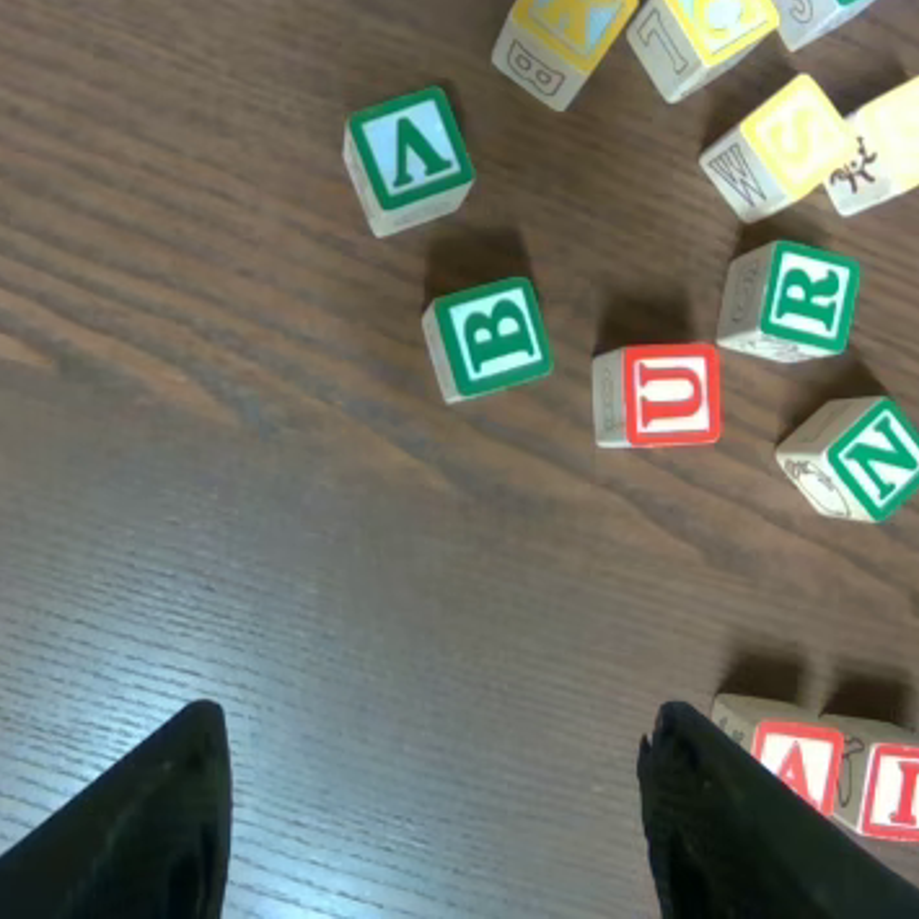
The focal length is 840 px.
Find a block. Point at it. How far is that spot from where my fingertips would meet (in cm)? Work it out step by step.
Where the fingertips would meet: at (422, 752), depth ≈ 9.5 cm
Block: at (485, 324), depth ≈ 24.6 cm
Forward = object depth - fingertip depth = 24.6 - 9.5 = 15.1 cm
Right of the fingertips ≈ 1.7 cm
Down from the fingertips ≈ -7.2 cm
Total distance = sqrt(forward^2 + right^2 + down^2) = sqrt(15.1^2 + 1.7^2 + (-7.2)^2) = 16.8 cm
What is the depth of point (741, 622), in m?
0.289
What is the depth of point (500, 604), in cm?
27.8
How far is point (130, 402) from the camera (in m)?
0.263
